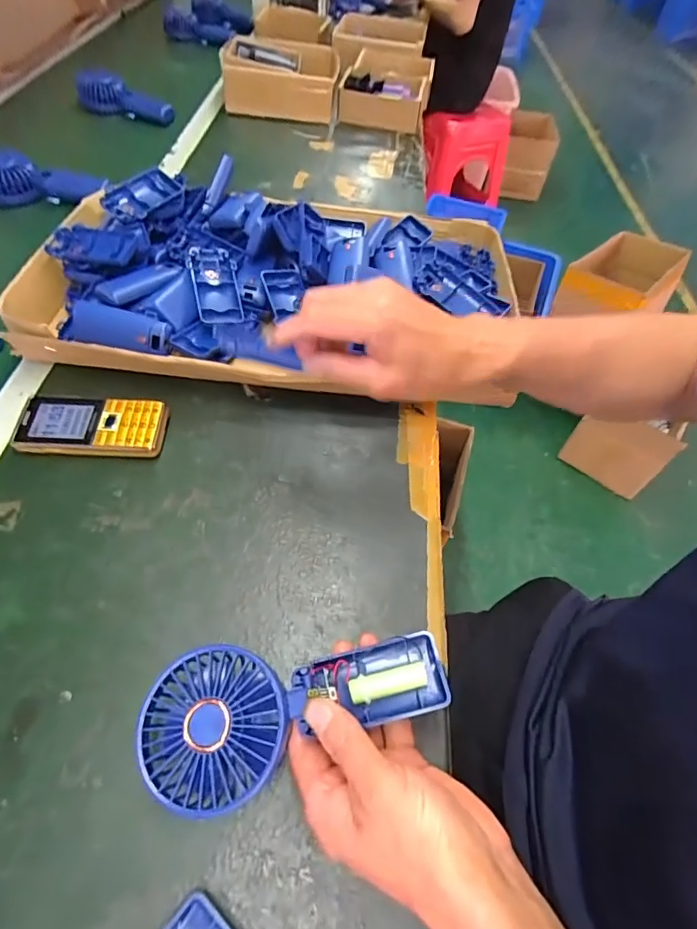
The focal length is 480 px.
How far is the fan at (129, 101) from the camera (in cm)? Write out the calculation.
Edges: (75, 88), (171, 105)
Real span ≈ 18.1 cm
Span in the image = √((171 - 75)² + (105 - 88)²) = 97 px
Depth = focal length · real span / span in the image = 480 · 18.1 / 97 = 89.6 cm
